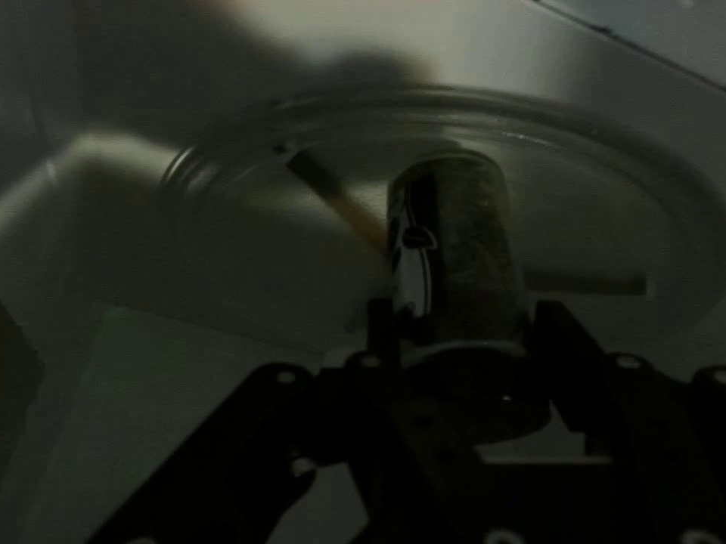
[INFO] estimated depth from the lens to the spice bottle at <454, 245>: 17cm
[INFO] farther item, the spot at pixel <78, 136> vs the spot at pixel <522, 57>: The spot at pixel <78, 136>
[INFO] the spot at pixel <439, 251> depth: 17cm
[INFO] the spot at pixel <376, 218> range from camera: 27cm
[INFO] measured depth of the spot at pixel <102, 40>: 19cm
